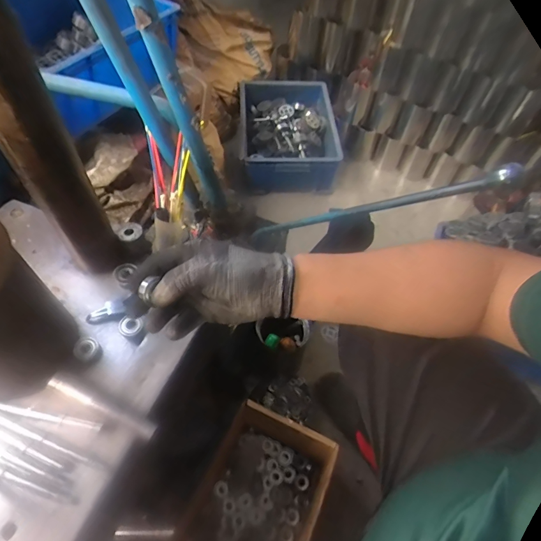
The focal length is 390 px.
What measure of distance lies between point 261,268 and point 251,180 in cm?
81.5

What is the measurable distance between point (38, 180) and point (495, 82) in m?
1.150

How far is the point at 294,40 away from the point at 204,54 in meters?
0.292

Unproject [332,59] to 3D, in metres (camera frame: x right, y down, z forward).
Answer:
(0.192, -0.652, 1.214)

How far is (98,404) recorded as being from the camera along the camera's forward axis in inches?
17.19

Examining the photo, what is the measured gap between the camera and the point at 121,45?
46.8 centimetres

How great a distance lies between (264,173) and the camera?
3.710 feet

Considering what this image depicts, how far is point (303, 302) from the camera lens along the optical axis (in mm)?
407

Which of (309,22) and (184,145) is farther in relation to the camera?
(309,22)

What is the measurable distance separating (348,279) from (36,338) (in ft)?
1.115

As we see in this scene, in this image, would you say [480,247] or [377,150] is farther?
[377,150]

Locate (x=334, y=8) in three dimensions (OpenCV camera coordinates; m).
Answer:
(0.185, -0.754, 1.131)

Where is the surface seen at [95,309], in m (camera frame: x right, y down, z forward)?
(-0.232, 0.052, 0.519)

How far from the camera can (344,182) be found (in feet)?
3.977

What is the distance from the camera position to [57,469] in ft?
1.363

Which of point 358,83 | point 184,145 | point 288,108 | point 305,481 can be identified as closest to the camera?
point 184,145

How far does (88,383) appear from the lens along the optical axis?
1.469ft

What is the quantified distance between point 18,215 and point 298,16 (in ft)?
3.317

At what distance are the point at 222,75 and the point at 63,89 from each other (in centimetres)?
80.5

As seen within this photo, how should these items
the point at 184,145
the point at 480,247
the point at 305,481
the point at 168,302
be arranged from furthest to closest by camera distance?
the point at 305,481
the point at 184,145
the point at 480,247
the point at 168,302

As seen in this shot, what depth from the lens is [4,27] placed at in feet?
1.007

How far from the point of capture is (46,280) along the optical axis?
1.791ft
